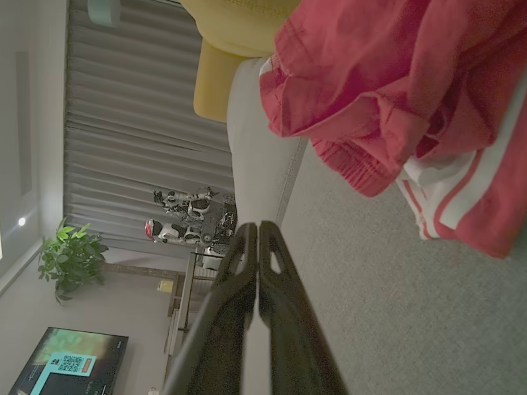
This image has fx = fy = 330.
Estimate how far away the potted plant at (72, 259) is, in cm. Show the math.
Physical size ≈ 70.6 cm
Edges: (46, 279), (100, 238)
Apparent size = sqrt((100 - 46)^2 + (279 - 238)^2) = 68 px
Depth = focal length * physical size / apparent size = 330 * 70.6 / 68 = 342.6 cm
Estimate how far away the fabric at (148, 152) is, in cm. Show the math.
Physical size ≈ 292.7 cm
Edges: (147, 252), (152, 1)
Apparent size = sqrt((152 - 147)^2 + (252 - 1)^2) = 251 px
Depth = focal length * physical size / apparent size = 330 * 292.7 / 251 = 384.8 cm
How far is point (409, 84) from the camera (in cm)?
12.3
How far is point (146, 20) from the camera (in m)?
3.303
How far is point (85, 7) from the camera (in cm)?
322.9
